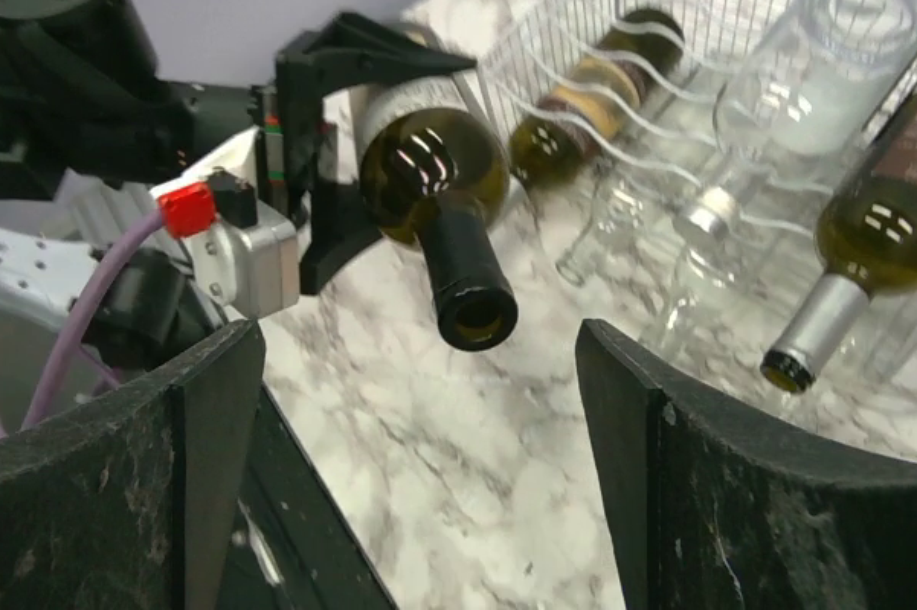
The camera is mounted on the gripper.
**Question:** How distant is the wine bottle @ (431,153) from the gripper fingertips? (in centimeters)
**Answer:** 16.1cm

